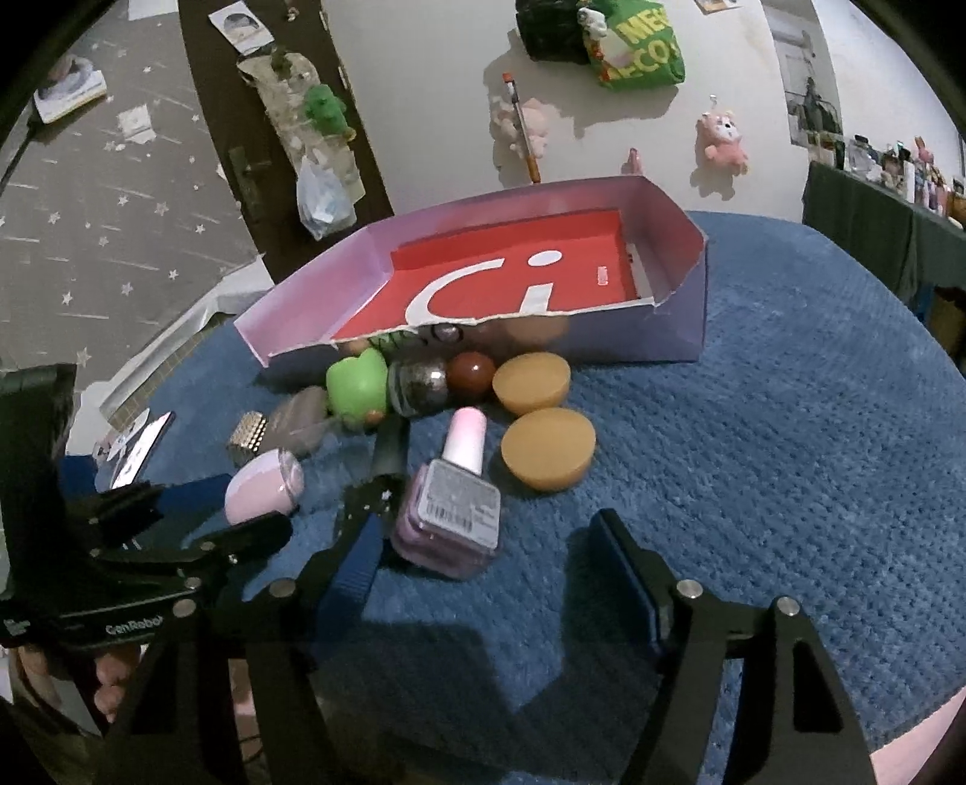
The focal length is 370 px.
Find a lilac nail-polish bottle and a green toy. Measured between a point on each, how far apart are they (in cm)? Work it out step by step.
Lilac nail-polish bottle: pixel (447, 524), depth ≈ 11.2 cm
Green toy: pixel (354, 380), depth ≈ 19.2 cm
Offset across the image ≈ 8.0 cm
Depth offset = 19.2 − 11.2 = 8.0 cm
Total distance = √(offset across the image² + depth offset²) = √(8.0² + 8.0²) = 11.3 cm
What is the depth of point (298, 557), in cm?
15.0
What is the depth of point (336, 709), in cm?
9.5
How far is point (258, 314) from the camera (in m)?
0.26
